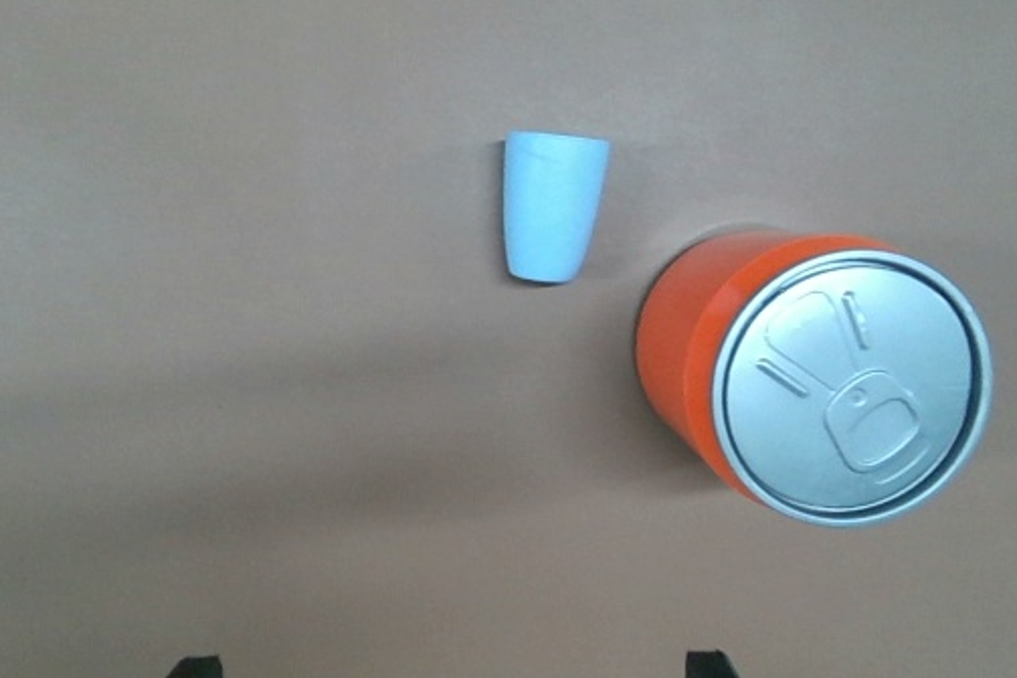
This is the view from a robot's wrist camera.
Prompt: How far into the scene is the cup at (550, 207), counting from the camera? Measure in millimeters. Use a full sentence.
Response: The z-distance from the camera to the cup at (550, 207) is 574 mm.

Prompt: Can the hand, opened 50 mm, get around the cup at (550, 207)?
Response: no

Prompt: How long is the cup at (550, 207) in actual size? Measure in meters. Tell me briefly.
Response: Tip to tip, the cup at (550, 207) measures about 0.113 m.

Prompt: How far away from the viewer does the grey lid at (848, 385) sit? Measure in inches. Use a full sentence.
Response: The camera sees the grey lid at (848, 385) at a depth of 17.7 in.

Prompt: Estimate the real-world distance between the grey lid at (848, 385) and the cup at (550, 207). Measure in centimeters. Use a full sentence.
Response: The real-world distance between the grey lid at (848, 385) and the cup at (550, 207) is approximately 24.3 cm.

